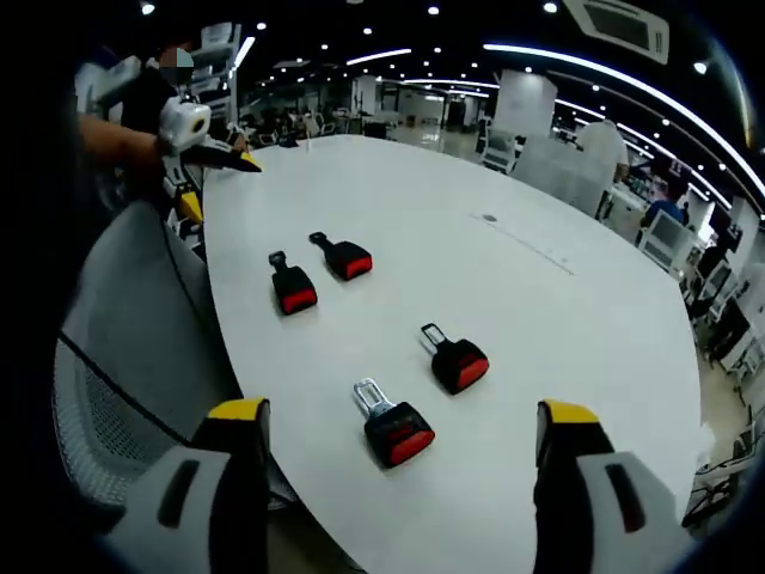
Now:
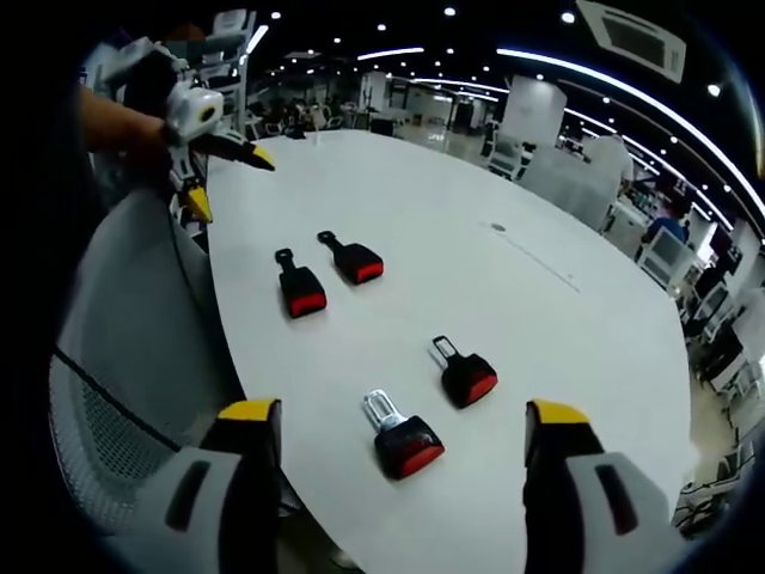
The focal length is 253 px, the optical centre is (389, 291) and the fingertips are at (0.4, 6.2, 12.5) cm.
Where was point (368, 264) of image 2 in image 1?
[357, 260]
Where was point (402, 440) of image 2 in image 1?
[391, 426]
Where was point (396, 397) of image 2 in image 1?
[385, 385]
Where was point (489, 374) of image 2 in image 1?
[479, 359]
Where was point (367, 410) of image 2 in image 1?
[357, 399]
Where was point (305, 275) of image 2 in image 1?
[296, 274]
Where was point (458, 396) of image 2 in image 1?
[449, 381]
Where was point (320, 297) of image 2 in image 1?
[311, 293]
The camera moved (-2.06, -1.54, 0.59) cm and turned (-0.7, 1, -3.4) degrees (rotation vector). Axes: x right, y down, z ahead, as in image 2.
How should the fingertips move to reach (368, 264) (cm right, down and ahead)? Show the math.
Match in image 1: (357, 260)
Lens distortion: small
Without the rotation = (357, 260) rotated by (0.7, -1, 3.4) degrees = (354, 255)
Parallax in x = 354 - 368 = -14 px
Pixels from centre = 354 - 389 = -35 px
Depth = (focal length * move right - pixels from centre * move ahead) / parallax = (253 * (-2.06) - (-35) * 0.59) / (-14) = (-521.18 - (-20.65)) / (-14) = -500.53 / (-14) = 35.8 cm
Right of the camera = (x - centre x) * depth / focal length = (368 - 389) * 35.8 / 253 = -3.0 cm
Down from the camera = (y - centre y) * depth / focal length = (264 - 291) * 35.8 / 253 = -3.8 cm
Offset = (right, down, depth) - fingertips = (-3.0, -3.8, 35.8) - (0.4, 6.2, 12.5) = (-3.4, -10.0, 23.3) cm
Between the fingers? no
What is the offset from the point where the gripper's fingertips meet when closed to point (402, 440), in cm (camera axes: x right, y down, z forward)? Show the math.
Match in image 1: (391, 426)
Lens distortion: too large to triangulate
Depth ~ 18.8 cm
Right of the camera ~ 1.1 cm
Down from the camera ~ 12.7 cm
Offset = (right, down, depth) - fingertips = (1.1, 12.7, 18.8) - (0.4, 6.2, 12.5) = (0.7, 6.5, 6.3) cm
Between the fingers? no
